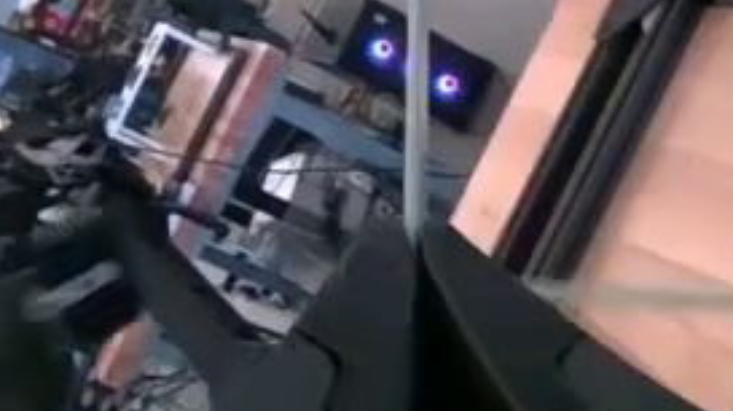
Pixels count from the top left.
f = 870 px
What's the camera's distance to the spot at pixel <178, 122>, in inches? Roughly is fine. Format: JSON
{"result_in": 83}
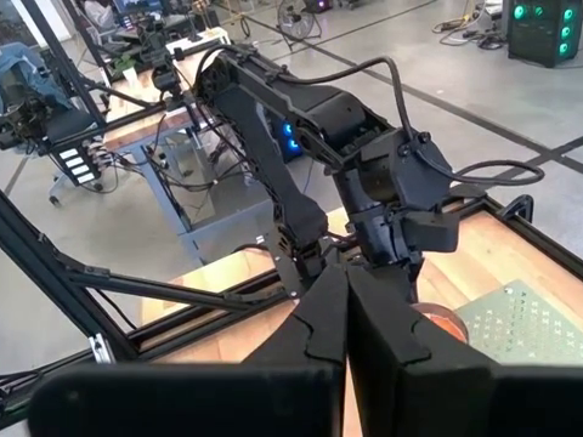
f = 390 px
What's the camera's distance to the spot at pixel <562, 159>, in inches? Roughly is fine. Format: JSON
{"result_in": 83}
